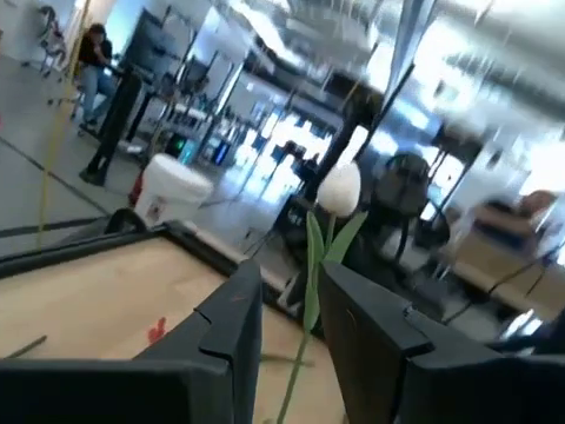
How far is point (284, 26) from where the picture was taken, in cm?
Somewhere near 479.2cm.

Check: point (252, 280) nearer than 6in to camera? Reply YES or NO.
YES

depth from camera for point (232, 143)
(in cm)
Point (232, 143) sits about 497.0cm away.

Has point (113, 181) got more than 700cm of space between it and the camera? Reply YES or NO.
NO

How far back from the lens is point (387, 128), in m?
It's roughly 1.284m from the lens.

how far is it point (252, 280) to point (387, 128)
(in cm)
Roughly 127.7cm in a straight line.

